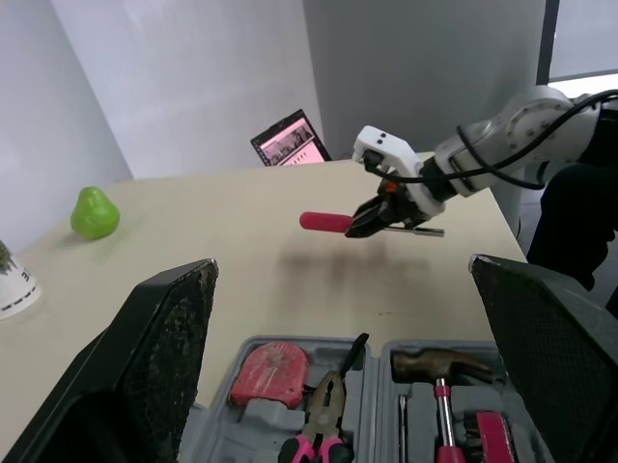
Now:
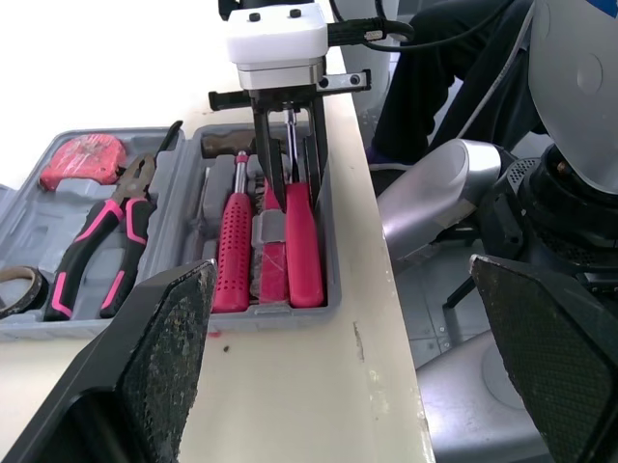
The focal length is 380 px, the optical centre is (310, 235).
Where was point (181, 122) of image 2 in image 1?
[366, 336]
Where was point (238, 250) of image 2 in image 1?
out of view
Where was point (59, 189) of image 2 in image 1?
[248, 411]
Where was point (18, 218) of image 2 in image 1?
[209, 445]
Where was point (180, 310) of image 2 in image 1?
on the gripper
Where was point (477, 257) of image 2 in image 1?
on the gripper
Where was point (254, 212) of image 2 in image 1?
out of view
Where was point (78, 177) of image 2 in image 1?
[267, 398]
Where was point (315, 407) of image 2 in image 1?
out of view
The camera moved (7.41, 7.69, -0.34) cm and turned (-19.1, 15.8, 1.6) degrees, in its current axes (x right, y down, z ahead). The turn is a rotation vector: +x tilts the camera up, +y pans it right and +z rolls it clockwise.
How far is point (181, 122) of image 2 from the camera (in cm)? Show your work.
Same point in image 1: (366, 336)
Lens distortion: small
Corrected for the turn = (366, 336) rotated by (19.1, -15.8, -1.6) degrees = (260, 206)
Parallax in y = 206 - 122 = 84 px
Pixels from centre = 206 - 235 = -29 px
Depth = (focal length * move down - pixels from centre * move ahead) / parallax = (380 * 7.69 - (-29) * (-0.34)) / 84 = (2922.2 - 9.86) / 84 = 2912.34 / 84 = 34.7 cm
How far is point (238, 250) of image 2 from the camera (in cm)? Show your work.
Same point in image 1: out of view, so can't triangulate
Estimated depth ≈ 25.6 cm
